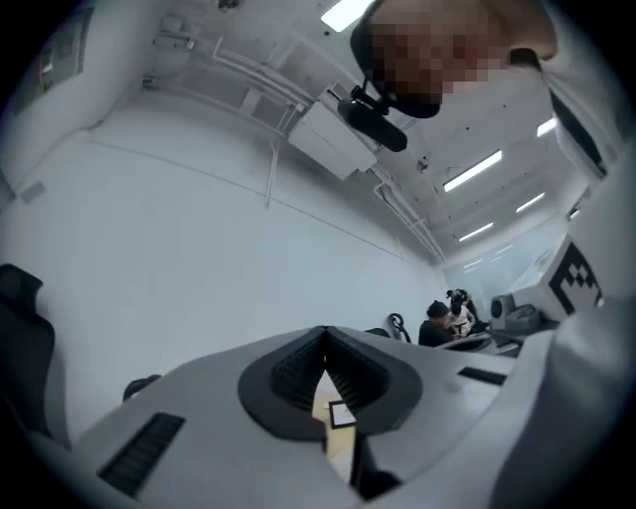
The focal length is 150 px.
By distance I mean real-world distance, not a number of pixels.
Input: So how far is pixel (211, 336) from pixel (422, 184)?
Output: 4094 mm
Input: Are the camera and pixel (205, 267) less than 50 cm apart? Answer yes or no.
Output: no
